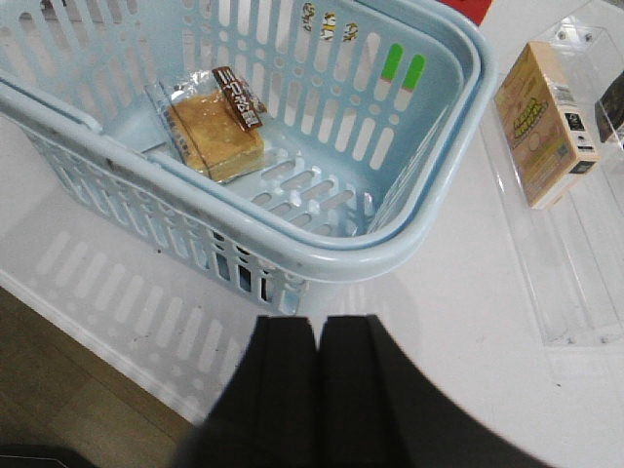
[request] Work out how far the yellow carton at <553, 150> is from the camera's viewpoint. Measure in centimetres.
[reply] ~45.5cm
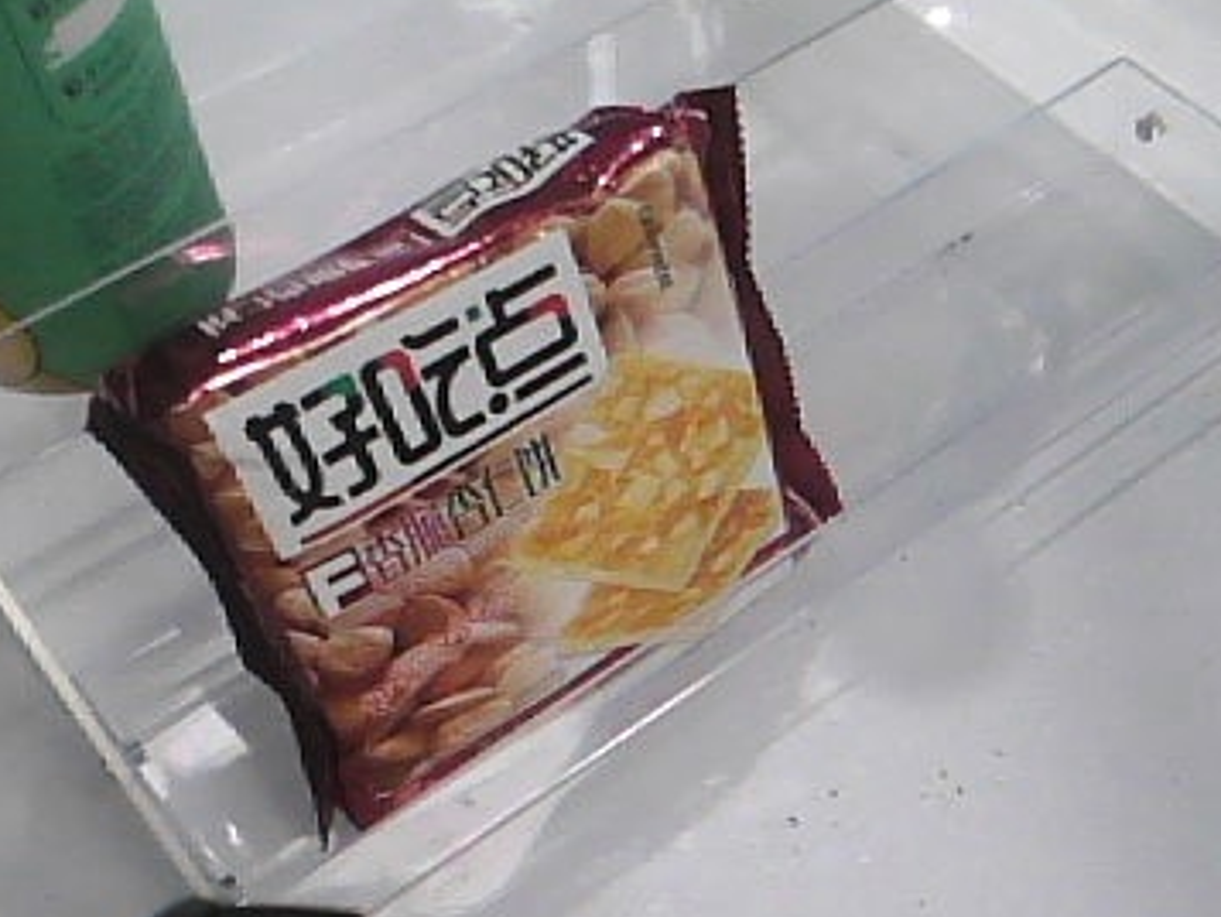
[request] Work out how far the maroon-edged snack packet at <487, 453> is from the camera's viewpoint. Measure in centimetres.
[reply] ~34.4cm
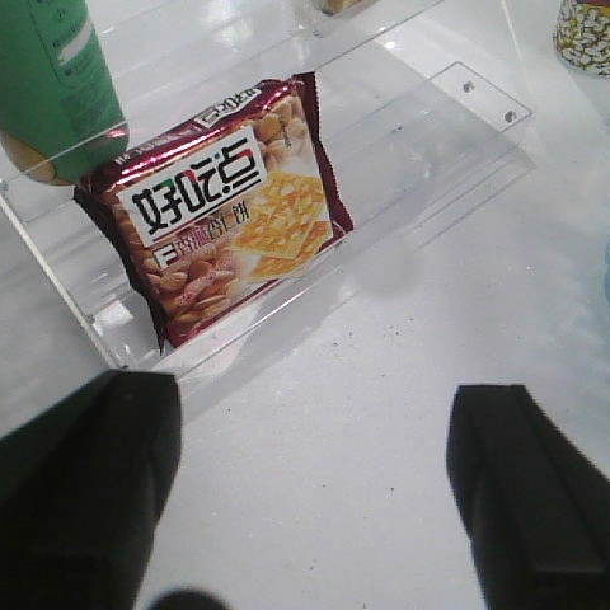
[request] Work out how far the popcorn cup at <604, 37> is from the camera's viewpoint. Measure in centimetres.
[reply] ~50.7cm
